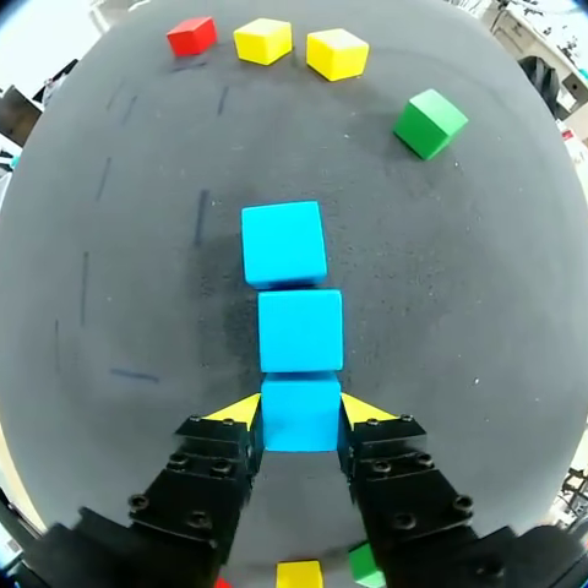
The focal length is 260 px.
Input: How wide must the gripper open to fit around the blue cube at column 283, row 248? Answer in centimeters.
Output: 3.0 centimetres
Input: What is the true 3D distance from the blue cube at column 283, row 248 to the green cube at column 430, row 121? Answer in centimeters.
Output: 10.8 centimetres
